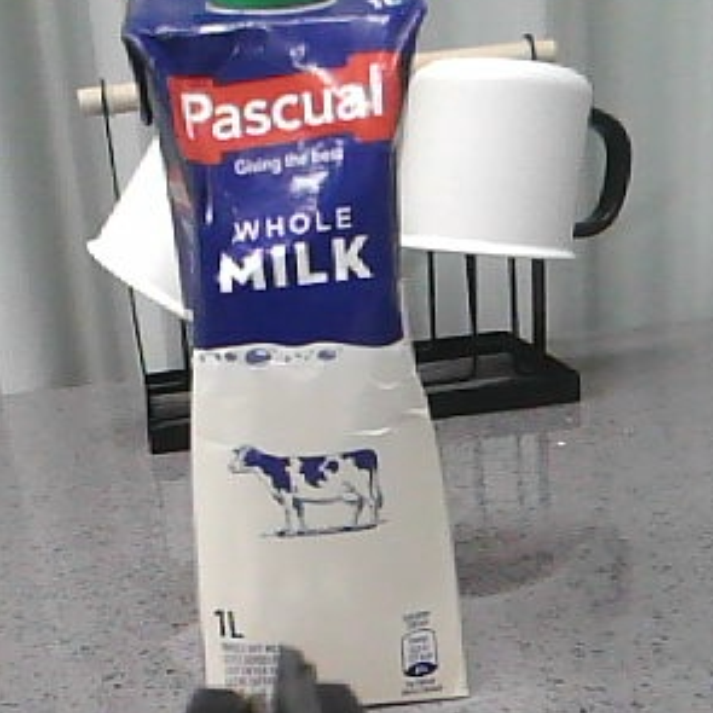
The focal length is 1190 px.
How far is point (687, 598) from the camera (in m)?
0.392
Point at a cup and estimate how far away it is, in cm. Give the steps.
Pixel: (494, 143)
Opposite edges: (507, 254), (523, 61)
Size in the image = sqrt((523 - 507)^2 + (254 - 61)^2) = 194 px
True size: about 8.5 cm
Depth = focal length * true size / size in the image = 1190 * 8.5 / 194 = 52.1 cm
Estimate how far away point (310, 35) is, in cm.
27.7
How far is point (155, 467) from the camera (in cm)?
59.1
